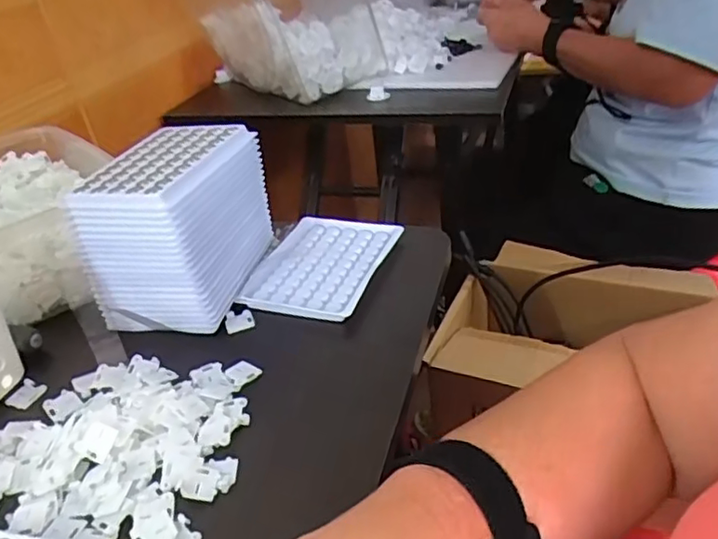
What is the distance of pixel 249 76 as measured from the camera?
88.1 cm

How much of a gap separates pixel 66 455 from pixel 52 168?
362 millimetres

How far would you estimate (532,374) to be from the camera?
2.008 ft

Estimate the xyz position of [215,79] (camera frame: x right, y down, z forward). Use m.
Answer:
(-0.239, -0.316, 1.004)

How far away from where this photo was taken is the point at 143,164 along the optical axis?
43.7 centimetres

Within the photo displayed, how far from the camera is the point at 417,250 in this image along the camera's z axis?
0.535 m

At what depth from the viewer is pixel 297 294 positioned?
18.21 inches

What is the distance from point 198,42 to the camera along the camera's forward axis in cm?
94.3

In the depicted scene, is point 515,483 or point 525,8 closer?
point 515,483

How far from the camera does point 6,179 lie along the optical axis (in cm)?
58.8

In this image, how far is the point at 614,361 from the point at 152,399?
27.4 centimetres

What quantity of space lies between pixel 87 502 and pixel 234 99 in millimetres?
751

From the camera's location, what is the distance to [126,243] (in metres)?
0.420

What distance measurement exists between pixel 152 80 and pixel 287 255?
53.5cm

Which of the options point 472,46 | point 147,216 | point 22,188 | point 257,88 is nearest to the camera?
point 147,216

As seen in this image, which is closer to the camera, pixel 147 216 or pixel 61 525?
pixel 61 525

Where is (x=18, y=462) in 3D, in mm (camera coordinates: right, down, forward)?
(-201, 114, 357)

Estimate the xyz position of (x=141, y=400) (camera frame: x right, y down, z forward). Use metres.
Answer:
(-0.136, 0.082, 0.377)

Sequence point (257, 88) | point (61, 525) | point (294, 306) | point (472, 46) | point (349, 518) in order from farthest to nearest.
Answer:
point (472, 46) > point (257, 88) > point (294, 306) > point (61, 525) > point (349, 518)

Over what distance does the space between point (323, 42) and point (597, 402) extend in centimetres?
64.2

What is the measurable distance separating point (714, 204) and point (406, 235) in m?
0.572

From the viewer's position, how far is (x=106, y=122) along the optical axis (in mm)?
796

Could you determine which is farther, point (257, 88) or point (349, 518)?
point (257, 88)
